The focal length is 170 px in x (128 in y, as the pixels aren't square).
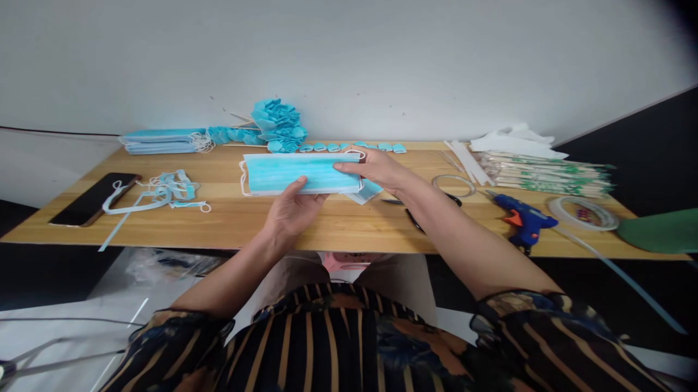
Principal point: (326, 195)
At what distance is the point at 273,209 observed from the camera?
0.822 ft

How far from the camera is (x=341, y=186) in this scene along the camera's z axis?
276mm

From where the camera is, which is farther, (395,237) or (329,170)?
(395,237)

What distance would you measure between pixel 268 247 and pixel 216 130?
45.0 centimetres

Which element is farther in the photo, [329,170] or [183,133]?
[183,133]

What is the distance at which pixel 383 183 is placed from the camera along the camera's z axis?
0.770 feet

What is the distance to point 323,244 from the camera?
0.30 meters

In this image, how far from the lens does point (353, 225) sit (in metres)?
0.32

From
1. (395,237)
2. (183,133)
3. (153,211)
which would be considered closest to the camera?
(395,237)

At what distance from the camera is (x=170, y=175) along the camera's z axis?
400 millimetres

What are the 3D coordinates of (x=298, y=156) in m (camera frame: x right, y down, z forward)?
(-0.042, -0.078, 0.259)

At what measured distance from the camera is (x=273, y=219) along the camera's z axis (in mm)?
247

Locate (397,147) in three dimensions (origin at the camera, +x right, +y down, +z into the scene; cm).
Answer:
(19.3, -16.9, 46.0)

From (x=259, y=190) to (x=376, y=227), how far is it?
225 mm

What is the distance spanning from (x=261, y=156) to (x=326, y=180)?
0.11 m

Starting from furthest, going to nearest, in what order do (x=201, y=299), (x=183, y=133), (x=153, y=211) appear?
(x=183, y=133) > (x=153, y=211) > (x=201, y=299)

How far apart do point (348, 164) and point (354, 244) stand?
18.2 centimetres

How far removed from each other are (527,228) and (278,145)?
1.761 feet

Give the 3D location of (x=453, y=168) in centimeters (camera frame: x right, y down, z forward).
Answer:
(31.1, -8.6, 41.7)

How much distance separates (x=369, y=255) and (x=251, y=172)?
2.159 ft

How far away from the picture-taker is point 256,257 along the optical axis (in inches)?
9.34

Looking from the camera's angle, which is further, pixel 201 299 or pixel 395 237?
pixel 395 237

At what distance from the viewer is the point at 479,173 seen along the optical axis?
1.316 feet
